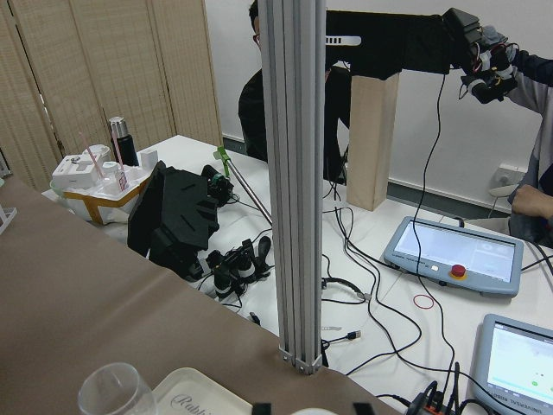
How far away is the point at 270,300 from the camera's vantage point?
921 millimetres

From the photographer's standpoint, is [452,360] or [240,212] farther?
[240,212]

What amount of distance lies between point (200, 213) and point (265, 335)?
0.43 m

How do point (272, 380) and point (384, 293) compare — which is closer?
point (272, 380)

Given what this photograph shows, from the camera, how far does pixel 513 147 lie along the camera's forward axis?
2.11 m

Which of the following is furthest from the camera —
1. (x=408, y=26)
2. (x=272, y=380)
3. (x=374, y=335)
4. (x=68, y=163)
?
(x=68, y=163)

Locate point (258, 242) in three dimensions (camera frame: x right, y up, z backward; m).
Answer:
(-0.050, -0.096, -1.058)

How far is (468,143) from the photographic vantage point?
88.25 inches

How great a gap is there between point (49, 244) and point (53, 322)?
277 mm

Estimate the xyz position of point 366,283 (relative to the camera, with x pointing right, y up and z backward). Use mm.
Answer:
(213, -184, -956)

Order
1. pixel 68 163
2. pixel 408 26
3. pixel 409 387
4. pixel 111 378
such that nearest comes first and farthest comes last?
pixel 111 378
pixel 409 387
pixel 408 26
pixel 68 163

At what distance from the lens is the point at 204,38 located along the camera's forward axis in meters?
2.45

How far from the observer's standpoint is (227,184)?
4.053 feet

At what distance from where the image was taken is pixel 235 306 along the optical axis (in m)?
0.91

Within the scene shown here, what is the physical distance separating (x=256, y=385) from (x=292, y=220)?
29.7 centimetres

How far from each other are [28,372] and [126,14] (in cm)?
187.6

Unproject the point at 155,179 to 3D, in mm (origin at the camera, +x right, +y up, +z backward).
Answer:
(-352, 77, -1148)

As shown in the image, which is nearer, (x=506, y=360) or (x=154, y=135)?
(x=506, y=360)

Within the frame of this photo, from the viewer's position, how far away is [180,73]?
2.38 m

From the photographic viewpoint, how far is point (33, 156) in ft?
5.72

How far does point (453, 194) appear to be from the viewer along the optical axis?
7.995 ft

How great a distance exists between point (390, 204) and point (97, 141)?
157.2 cm

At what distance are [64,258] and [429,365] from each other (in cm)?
82.2
